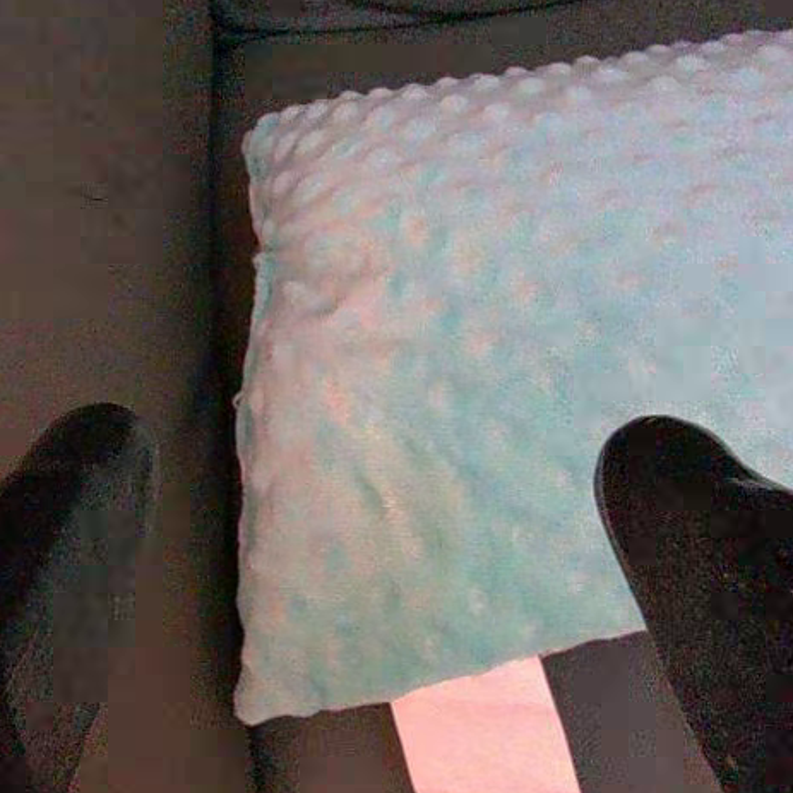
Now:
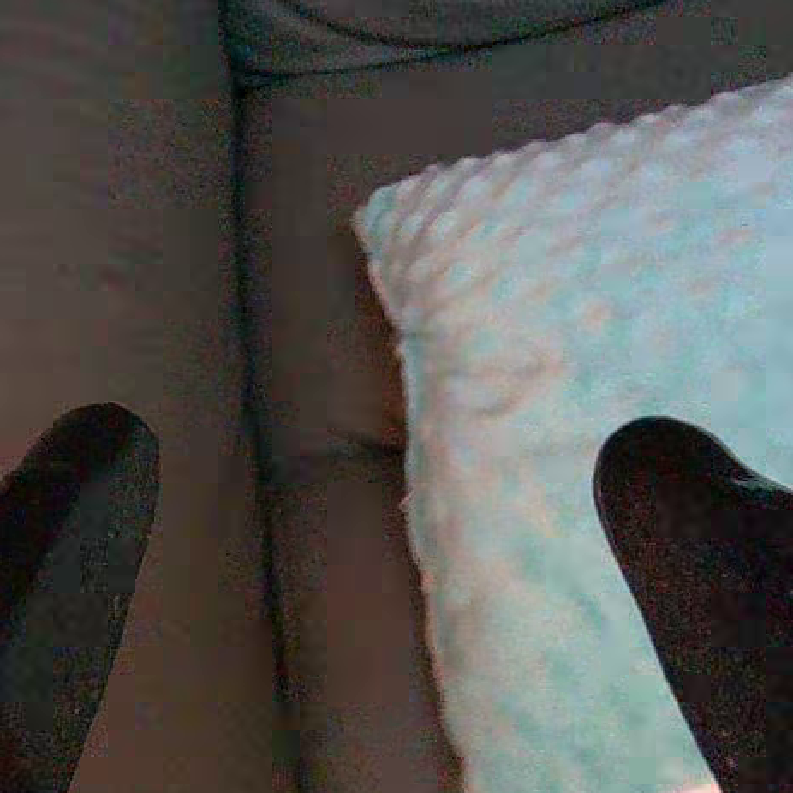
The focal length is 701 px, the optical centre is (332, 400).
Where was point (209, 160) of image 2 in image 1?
[189, 105]
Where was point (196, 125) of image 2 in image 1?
[177, 70]
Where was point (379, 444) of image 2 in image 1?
hidden
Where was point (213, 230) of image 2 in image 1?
[191, 173]
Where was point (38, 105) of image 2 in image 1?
[22, 31]
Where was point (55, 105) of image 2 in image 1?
[39, 33]
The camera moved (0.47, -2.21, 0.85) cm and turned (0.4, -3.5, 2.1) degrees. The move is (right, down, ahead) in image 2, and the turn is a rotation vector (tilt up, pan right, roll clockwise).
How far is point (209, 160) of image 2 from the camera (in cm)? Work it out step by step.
In image 1: (189, 105)
Lens distortion: small
With the camera's turn undone = (189, 105) rotated by (-0.4, 3.5, -2.1) degrees = (223, 119)
Parallax in y = 119 - 160 = -41 px
Pixels from centre = 119 - 400 = -281 px
Depth = (focal length × move down - pixels from centre × move ahead) / parallax = (701 × (-2.21) - (-281) × 0.85) / (-41) = (-1549.21 - (-238.85)) / (-41) = -1310.36 / (-41) = 32.0 cm
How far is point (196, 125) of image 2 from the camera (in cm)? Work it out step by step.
In image 1: (177, 70)
Lens distortion: small
With the camera's turn undone = (177, 70) rotated by (-0.4, 3.5, -2.1) degrees = (210, 85)
Parallax in y = 85 - 125 = -40 px
Pixels from centre = 85 - 400 = -315 px
Depth = (focal length × move down - pixels from centre × move ahead) / parallax = (701 × (-2.21) - (-315) × 0.85) / (-40) = (-1549.21 - (-267.75)) / (-40) = -1281.46 / (-40) = 32.0 cm
